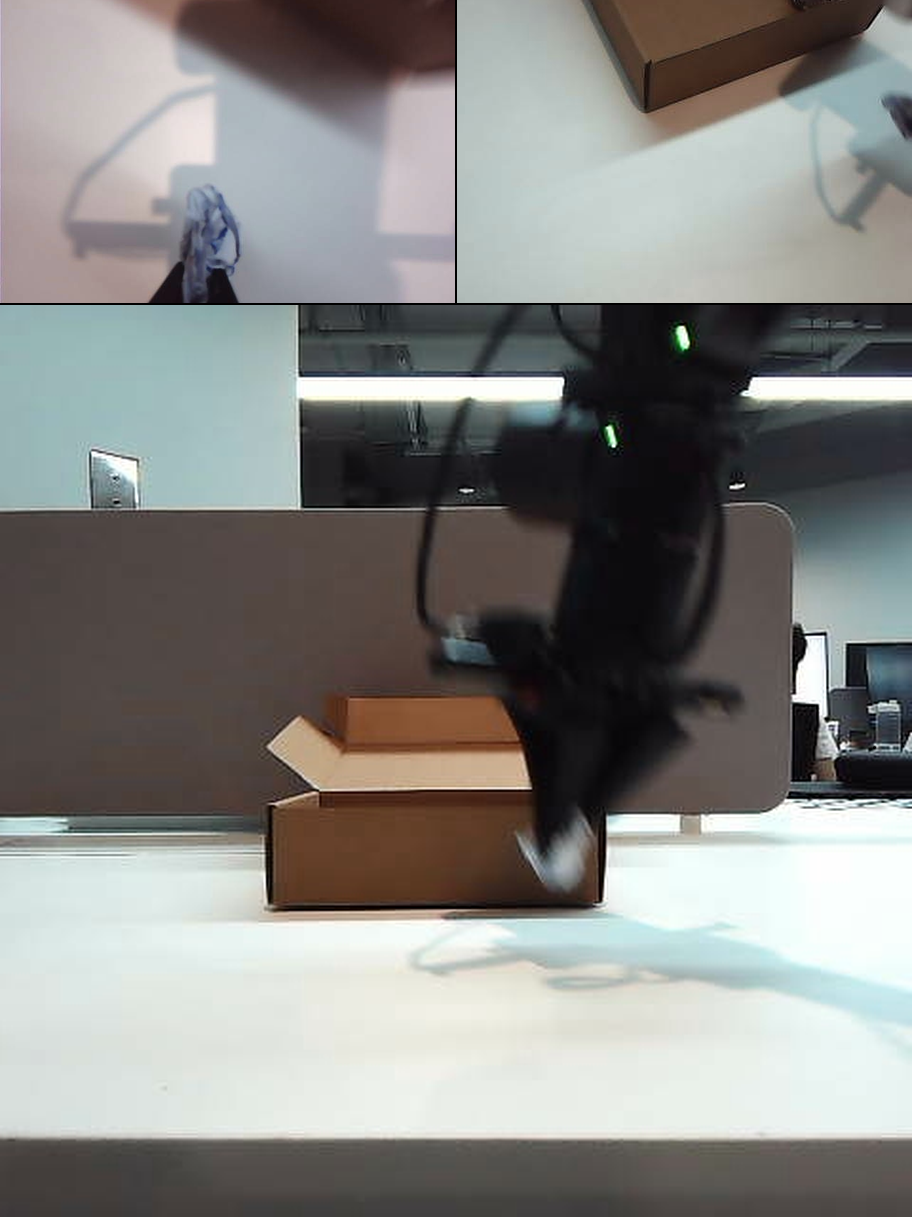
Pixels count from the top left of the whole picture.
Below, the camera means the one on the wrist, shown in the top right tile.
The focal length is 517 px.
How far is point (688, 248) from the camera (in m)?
0.372
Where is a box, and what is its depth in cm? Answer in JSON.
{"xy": [730, 38], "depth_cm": 36.0}
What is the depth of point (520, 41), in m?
0.428
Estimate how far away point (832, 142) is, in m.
0.405
